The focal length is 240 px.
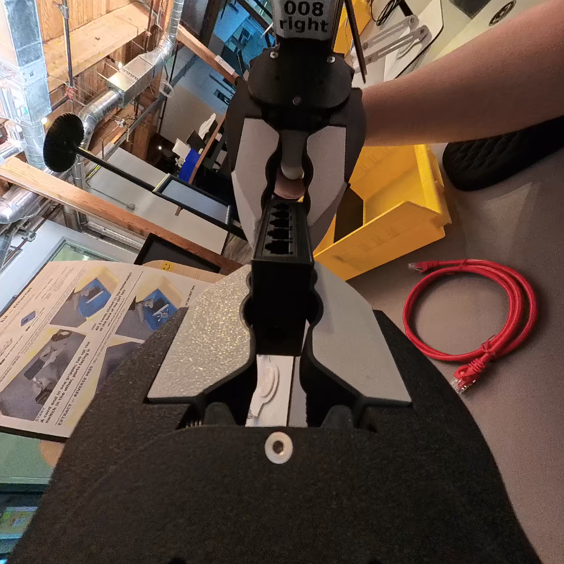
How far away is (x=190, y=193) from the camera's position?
40.73 inches

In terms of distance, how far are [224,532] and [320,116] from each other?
203mm

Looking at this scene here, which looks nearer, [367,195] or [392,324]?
[392,324]

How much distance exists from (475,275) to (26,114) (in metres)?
3.54

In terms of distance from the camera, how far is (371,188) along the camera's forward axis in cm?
48.4

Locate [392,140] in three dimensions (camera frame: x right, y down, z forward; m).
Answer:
(0.123, -0.158, 0.265)

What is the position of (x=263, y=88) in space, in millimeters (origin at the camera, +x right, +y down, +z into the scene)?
(-13, -133, 163)

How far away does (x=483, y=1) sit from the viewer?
1.634 ft

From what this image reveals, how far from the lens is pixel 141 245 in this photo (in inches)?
173.08

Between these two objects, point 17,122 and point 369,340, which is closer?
point 369,340

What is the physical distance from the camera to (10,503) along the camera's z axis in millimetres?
4263

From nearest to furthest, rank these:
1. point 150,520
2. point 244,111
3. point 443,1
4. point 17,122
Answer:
point 150,520
point 244,111
point 443,1
point 17,122

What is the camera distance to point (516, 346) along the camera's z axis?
21.6 centimetres

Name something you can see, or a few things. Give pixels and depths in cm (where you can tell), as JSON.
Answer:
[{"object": "yellow bin", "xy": [387, 207]}, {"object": "coiled red ethernet cord", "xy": [470, 311]}, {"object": "black switch", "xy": [283, 241], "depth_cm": 10.0}, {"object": "printed instruction sheet", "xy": [76, 330], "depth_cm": 39.4}]

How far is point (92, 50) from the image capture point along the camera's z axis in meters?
3.42

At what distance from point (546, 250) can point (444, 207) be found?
0.11 meters

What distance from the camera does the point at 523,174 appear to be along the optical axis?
0.903 feet

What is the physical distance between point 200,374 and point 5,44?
3236 millimetres
